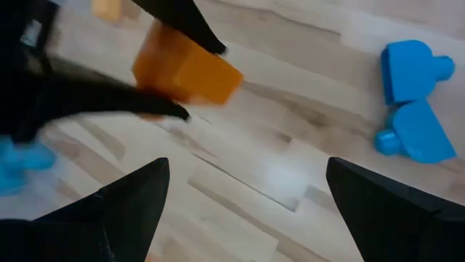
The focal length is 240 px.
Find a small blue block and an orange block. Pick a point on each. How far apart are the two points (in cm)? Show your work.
Small blue block: at (414, 69), depth ≈ 24.4 cm
Orange block: at (178, 70), depth ≈ 10.2 cm
Offset in the image plane ≈ 21.7 cm
Depth offset = 24.4 - 10.2 = 14.2 cm
Straight-line distance = √(offset in the image plane² + depth offset²) = √(21.7² + 14.2²) = 25.9 cm
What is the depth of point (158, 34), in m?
0.123
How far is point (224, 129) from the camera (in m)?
0.345
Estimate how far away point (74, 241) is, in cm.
5.0
